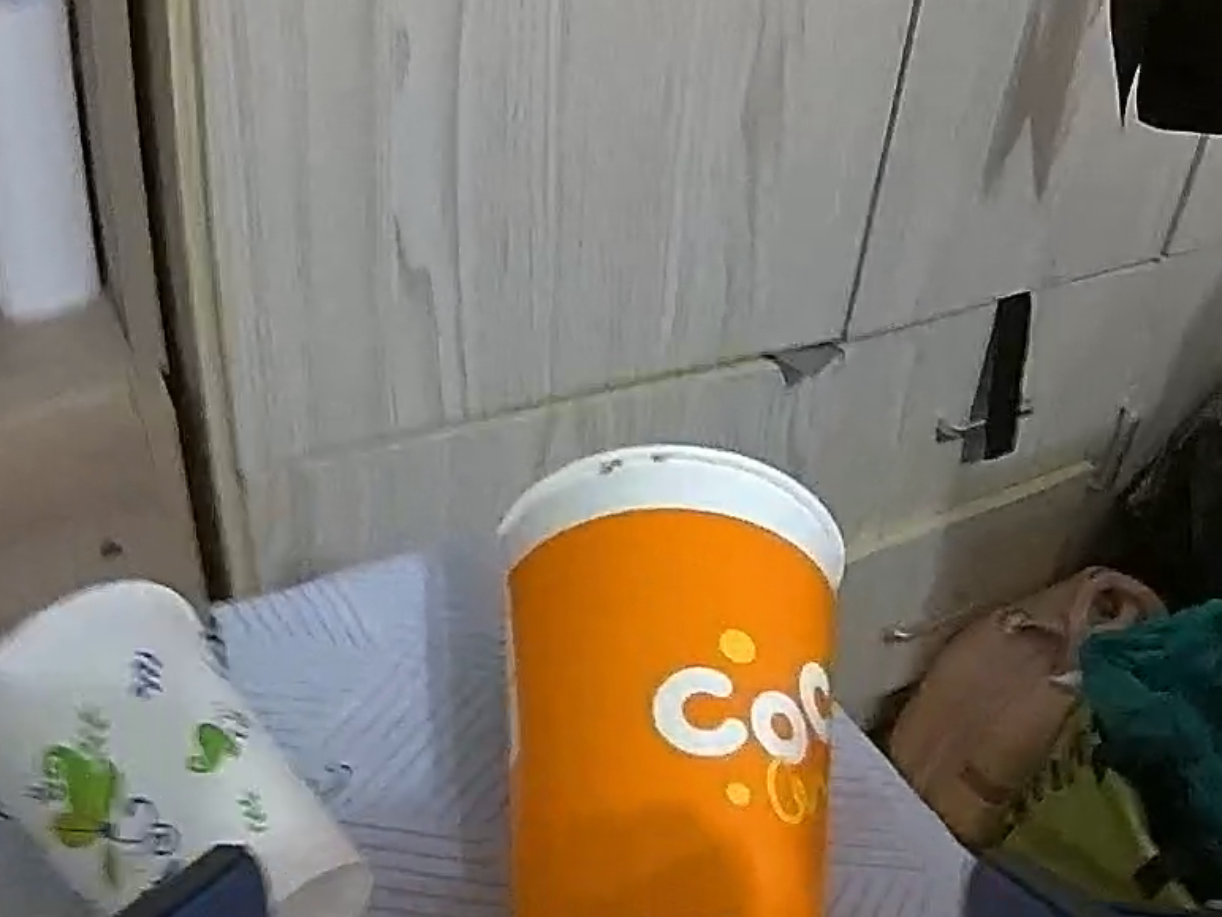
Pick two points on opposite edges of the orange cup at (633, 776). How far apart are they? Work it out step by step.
True span ≈ 6.7 cm
Edges: (511, 780), (828, 770)
Span in pixels = √((828 − 511)² + (780 − 770)²) = 317 px
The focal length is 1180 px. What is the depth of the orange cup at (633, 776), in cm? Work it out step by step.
Depth = focal length × true span / span in pixels = 1180 × 6.7 / 317 = 24.9 cm
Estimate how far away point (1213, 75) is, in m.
0.543
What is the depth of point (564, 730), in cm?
24.4
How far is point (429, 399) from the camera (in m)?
0.599
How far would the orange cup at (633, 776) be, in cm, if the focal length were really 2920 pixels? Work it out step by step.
Depth = focal length × true span / span in pixels = 2920 × 6.7 / 317 = 61.7 cm
